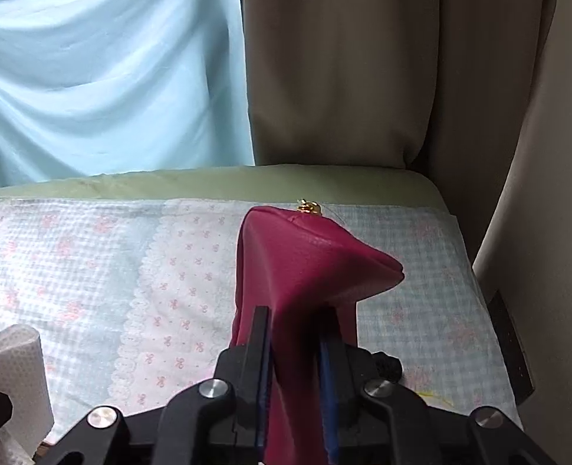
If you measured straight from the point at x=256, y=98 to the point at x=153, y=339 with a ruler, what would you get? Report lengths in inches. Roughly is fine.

approx. 19 inches

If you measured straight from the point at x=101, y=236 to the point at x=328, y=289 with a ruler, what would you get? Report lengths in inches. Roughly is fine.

approx. 25 inches

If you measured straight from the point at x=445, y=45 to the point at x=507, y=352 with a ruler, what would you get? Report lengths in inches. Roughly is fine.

approx. 25 inches

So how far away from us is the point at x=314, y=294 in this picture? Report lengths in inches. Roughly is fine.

approx. 4 inches

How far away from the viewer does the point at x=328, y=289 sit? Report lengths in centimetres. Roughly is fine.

approx. 10 centimetres

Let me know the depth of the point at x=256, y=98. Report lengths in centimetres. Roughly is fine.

approx. 69 centimetres

